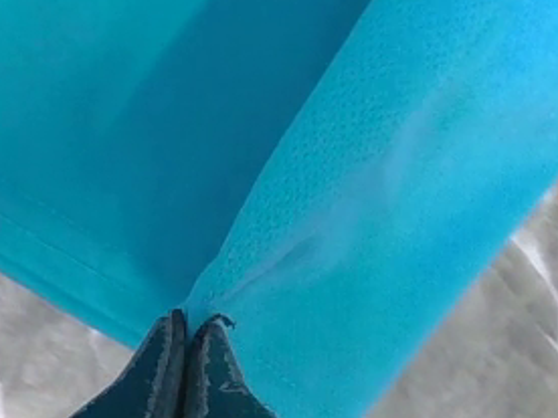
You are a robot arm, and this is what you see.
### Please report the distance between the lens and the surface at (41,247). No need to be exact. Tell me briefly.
About 191 mm.

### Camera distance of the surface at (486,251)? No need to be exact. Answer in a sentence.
The surface at (486,251) sits about 206 mm away.

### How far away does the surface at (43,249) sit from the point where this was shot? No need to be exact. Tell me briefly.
About 191 mm.

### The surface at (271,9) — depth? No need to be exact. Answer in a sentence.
It's 187 mm away.

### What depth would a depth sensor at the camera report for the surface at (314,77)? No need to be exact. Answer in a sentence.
I'd estimate 192 mm.

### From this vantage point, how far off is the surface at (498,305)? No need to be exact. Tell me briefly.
About 223 mm.

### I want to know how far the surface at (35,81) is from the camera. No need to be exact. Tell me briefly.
Roughly 181 mm from the viewpoint.

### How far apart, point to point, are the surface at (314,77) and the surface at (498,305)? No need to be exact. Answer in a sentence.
They're about 84 mm apart.

